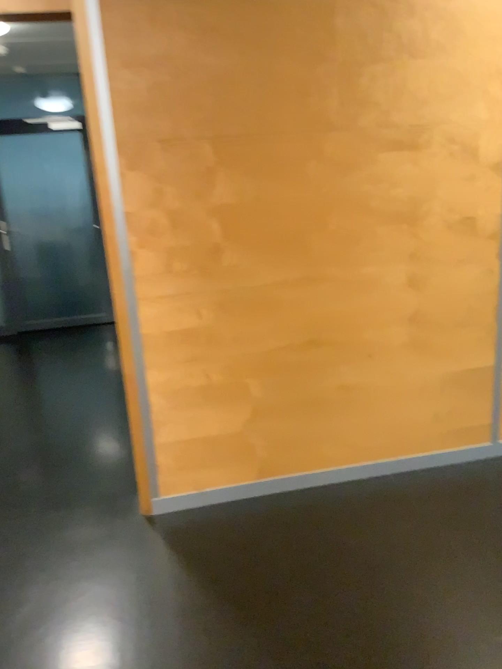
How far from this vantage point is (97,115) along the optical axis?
2.02 meters

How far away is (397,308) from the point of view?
2.47 meters

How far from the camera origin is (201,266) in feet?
7.35

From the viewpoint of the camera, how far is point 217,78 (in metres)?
2.07

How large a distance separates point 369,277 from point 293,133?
0.68 meters

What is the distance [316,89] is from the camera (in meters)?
2.15

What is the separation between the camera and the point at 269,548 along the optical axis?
2137 mm

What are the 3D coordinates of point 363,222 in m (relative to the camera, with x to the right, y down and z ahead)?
(0.48, -0.44, 2.34)

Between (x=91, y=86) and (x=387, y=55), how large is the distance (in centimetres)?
114

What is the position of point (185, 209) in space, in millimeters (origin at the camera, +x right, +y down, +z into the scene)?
(-250, -460, 2168)

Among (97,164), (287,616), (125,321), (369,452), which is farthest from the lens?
(369,452)

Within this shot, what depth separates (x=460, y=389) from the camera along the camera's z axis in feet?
8.70

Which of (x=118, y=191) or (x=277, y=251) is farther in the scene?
(x=277, y=251)

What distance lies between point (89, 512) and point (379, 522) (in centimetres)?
125

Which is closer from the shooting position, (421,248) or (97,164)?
(97,164)

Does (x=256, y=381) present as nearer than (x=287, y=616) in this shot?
No

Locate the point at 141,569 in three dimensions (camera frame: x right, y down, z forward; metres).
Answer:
(-0.40, 0.90, 2.07)

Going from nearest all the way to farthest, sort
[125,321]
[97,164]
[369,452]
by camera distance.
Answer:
[97,164] → [125,321] → [369,452]

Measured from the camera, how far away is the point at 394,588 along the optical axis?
1889mm

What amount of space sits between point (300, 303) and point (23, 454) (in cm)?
178

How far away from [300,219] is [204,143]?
1.60 feet

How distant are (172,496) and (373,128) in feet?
5.85

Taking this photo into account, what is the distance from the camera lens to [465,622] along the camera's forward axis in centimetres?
174
